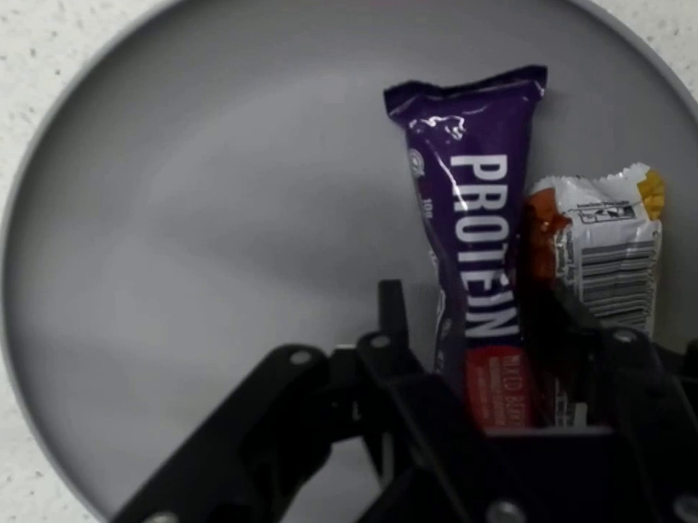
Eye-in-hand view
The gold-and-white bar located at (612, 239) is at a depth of 17.5 cm.
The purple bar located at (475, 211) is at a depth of 16.1 cm.
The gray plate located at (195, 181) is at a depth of 19.2 cm.
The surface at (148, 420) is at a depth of 22.1 cm.
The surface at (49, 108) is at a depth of 18.7 cm.
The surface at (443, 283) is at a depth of 17.8 cm.
